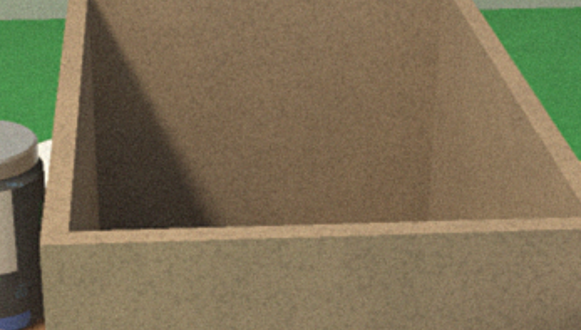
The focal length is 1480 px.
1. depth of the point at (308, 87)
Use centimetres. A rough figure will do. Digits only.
102
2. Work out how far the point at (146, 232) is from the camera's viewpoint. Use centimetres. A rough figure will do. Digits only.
65
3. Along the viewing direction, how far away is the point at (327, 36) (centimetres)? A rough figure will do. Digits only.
101
